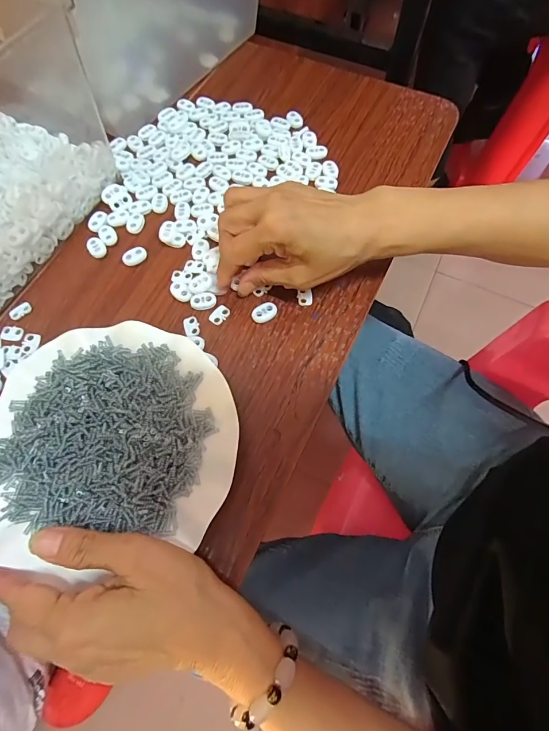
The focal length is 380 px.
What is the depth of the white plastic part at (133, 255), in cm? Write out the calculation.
Edges: (122, 256), (147, 256)
Real size ~ 2.3 cm
Apparent size = 147 - 122 = 25 px
Distance = focal length * real size / apparent size = 380 * 2.3 / 25 = 35.0 cm
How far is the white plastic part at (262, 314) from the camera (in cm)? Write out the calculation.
Edges: (251, 313), (277, 312)
Real size ~ 2.2 cm
Apparent size = sqrt((277 - 251)**2 + (313 - 312)**2) = 26 px
Distance = focal length * real size / apparent size = 380 * 2.2 / 26 = 32.2 cm
